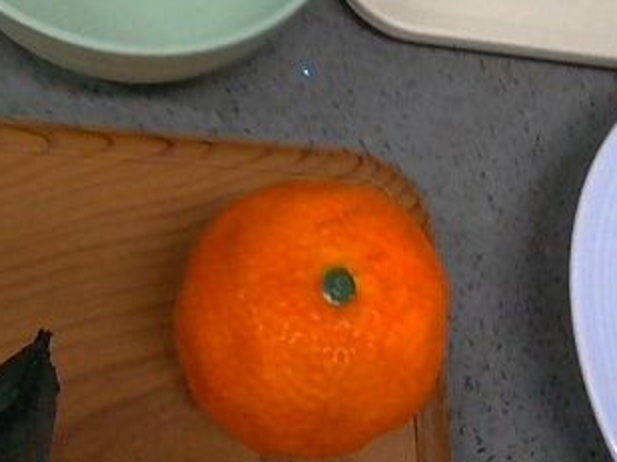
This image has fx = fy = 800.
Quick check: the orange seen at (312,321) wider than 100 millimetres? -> nope
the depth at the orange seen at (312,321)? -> Depth: 0.182 metres.
